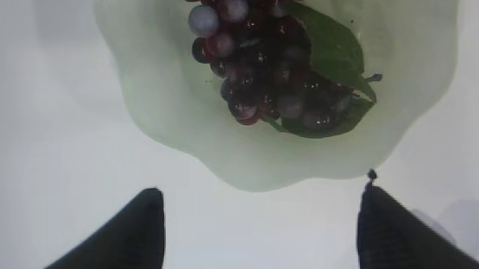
What's the z-distance of the grape near column 261, row 26 from the camera, in mm? ~254 mm
How far ahead along the tool axis is the pale green plate near column 408, row 16 from the TCP, in mm? ~190 mm
In the gripper's frame of reference, is the grape near column 261, row 26 up or down from the jaws' axis, and how much, in mm? 26 mm up
Which way is the pale green plate near column 408, row 16, left or right of the gripper jaws? Right
Give the vertical distance between the gripper's pointing direction and the pale green plate near column 408, row 16 in the hand-mounted camera view. Give it in mm. 25 mm up
